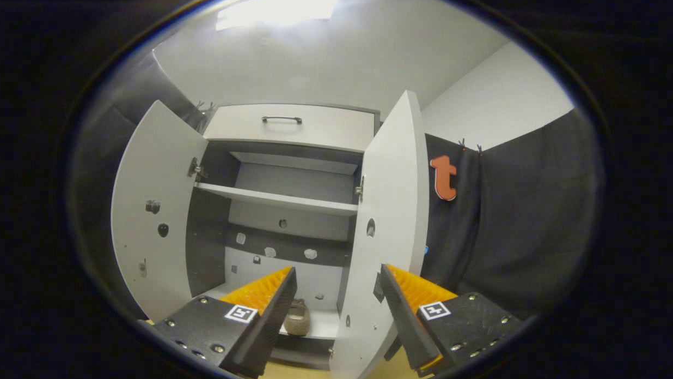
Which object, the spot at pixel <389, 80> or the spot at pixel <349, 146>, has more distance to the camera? the spot at pixel <389, 80>
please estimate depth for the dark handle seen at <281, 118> 455 mm
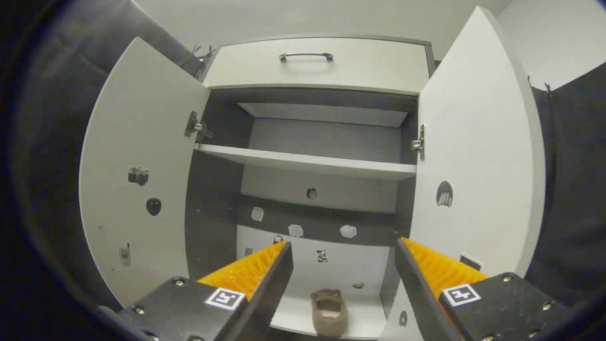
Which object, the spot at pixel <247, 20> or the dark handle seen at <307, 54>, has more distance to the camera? the spot at pixel <247, 20>
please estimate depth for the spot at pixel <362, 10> 1212 mm
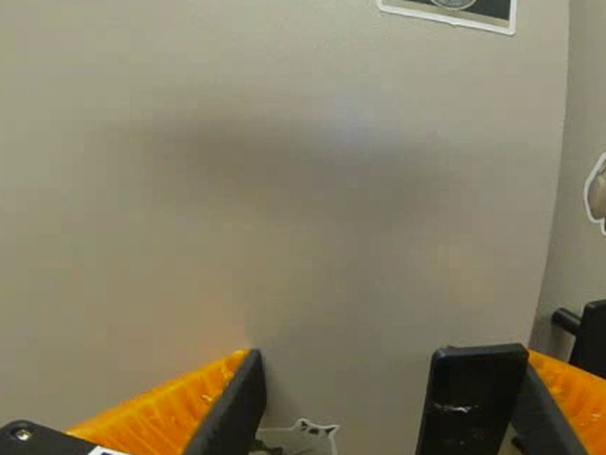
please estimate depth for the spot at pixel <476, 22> 114 mm
